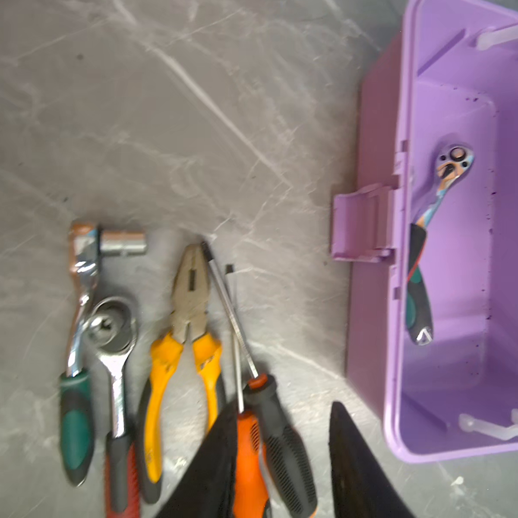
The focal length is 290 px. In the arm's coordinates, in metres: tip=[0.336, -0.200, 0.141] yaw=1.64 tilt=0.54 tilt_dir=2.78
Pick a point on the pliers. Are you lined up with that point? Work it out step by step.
Pliers: pixel (191, 290)
Going straight down, the gripper lands at: (240, 333)
Offset right in the picture ≈ -0.034 m
Offset up in the picture ≈ 0.031 m
Picture right, in the arm's axes = (cos(yaw), sin(yaw)) = (cos(1.64), sin(1.64)) = (-0.069, 0.998)
Picture up, in the arm's axes = (-sin(yaw), cos(yaw)) = (-0.998, -0.069)
Move = offset right * picture right + offset up * picture up = -0.034 * (-0.069, 0.998) + 0.031 * (-0.998, -0.069) = (-0.029, -0.036) m
New position = tip + move = (0.336, -0.200) + (-0.029, -0.036) = (0.307, -0.236) m
Distance to move = sqrt((-0.029)^2 + (-0.036)^2) = 0.046 m
Lined up (within 0.02 m)? 0.046 >= 0.02, so no
